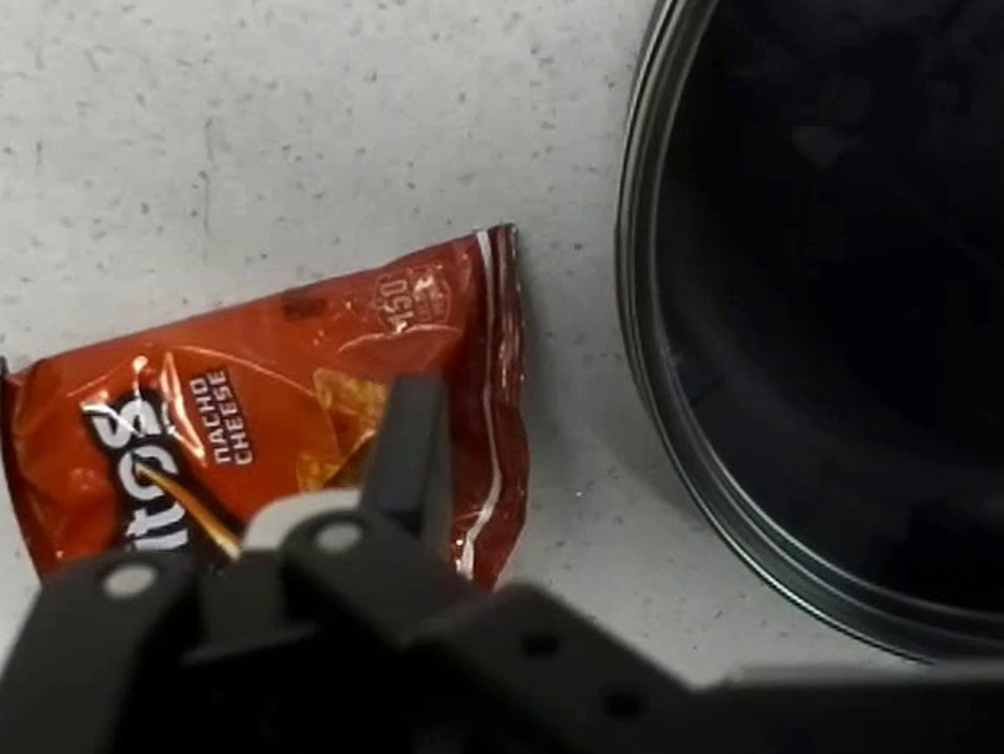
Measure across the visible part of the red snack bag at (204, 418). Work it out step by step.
Actual size: about 13.7 cm
Edge pixels: (0, 428), (517, 404)
Apparent size = sqrt((517 - 0)^2 + (428 - 404)^2) = 518 px
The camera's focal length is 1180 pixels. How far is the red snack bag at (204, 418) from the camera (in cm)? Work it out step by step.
Distance from the camera = focal length * actual size / apparent size = 1180 * 13.7 / 518 = 31.2 cm
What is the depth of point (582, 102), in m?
0.315
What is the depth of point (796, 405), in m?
0.348
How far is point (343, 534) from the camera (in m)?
0.114
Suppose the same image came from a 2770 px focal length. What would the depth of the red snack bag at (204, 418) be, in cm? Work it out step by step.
Distance from the camera = focal length * actual size / apparent size = 2770 * 13.7 / 518 = 73.3 cm
